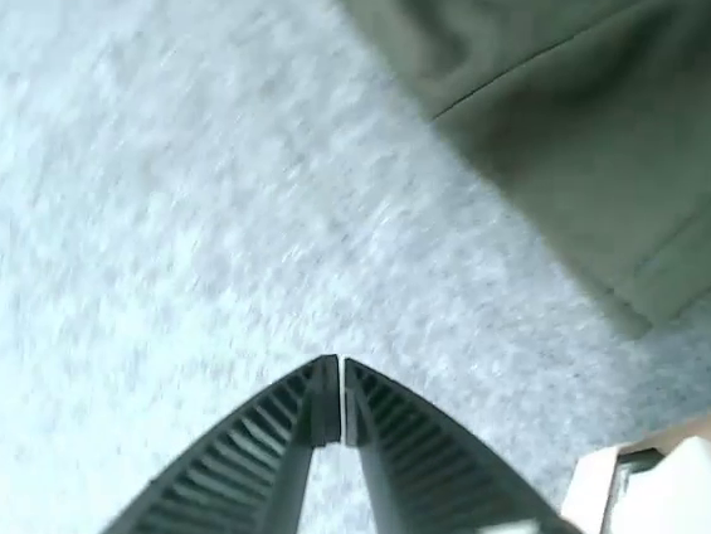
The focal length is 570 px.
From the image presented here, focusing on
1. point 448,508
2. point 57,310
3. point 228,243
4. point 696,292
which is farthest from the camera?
point 57,310

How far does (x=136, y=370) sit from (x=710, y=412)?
0.236m

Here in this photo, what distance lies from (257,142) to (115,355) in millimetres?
125

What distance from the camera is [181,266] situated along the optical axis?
0.815 feet

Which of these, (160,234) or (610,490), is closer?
(610,490)

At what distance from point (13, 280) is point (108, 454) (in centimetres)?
9.6

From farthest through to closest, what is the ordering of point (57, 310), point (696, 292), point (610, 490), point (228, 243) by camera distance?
point (57, 310) → point (228, 243) → point (610, 490) → point (696, 292)

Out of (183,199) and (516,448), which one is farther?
(183,199)

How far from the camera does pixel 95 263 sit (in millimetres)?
263

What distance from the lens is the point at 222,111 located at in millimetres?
228

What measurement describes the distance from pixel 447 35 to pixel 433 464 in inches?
5.98

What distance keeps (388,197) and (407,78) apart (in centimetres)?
4.2

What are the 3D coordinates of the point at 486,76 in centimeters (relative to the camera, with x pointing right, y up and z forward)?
(4.5, 6.5, 19.4)

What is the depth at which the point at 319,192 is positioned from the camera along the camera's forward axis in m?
0.221

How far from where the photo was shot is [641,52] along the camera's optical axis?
178mm

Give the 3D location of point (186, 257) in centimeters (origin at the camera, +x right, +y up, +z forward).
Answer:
(-7.2, 0.4, 24.7)

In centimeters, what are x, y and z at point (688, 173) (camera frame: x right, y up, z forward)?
(10.7, 3.0, 18.0)

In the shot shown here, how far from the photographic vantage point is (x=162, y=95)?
9.24 inches

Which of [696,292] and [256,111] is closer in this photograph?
[696,292]

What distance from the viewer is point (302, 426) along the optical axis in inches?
4.38

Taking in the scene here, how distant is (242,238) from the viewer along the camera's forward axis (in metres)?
0.236

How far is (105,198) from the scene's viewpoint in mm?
254

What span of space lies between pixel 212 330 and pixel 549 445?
146 millimetres
